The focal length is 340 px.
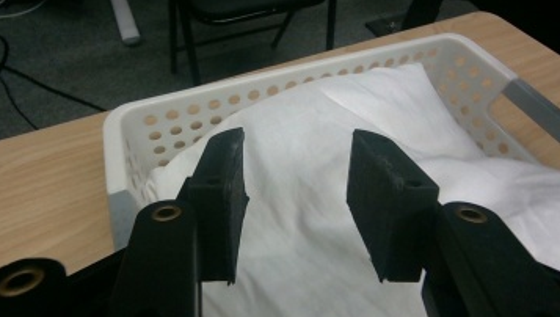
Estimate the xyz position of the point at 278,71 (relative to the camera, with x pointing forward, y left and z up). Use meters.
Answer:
(0.256, 0.002, 0.066)

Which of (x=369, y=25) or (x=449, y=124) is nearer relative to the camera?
(x=449, y=124)

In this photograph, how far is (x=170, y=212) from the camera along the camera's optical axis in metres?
0.07

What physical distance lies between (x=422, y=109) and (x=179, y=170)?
0.602 ft

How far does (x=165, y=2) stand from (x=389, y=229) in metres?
1.82

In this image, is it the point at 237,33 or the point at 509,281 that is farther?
the point at 237,33

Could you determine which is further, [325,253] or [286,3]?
[286,3]

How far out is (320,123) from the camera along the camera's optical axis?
22.6 centimetres

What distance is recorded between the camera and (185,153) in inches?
9.66

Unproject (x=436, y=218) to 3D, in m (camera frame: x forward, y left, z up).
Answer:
(0.074, -0.033, -0.013)

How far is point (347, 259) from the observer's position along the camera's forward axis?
18.5cm

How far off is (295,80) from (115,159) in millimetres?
141

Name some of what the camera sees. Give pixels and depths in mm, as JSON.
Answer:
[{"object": "towel", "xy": [327, 195], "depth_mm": 198}]

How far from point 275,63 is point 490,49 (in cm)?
101.1

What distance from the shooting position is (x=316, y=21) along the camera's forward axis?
1566mm

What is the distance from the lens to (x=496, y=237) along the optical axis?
0.07m

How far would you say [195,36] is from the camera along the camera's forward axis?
142.4cm

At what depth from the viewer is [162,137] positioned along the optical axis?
24.6 cm
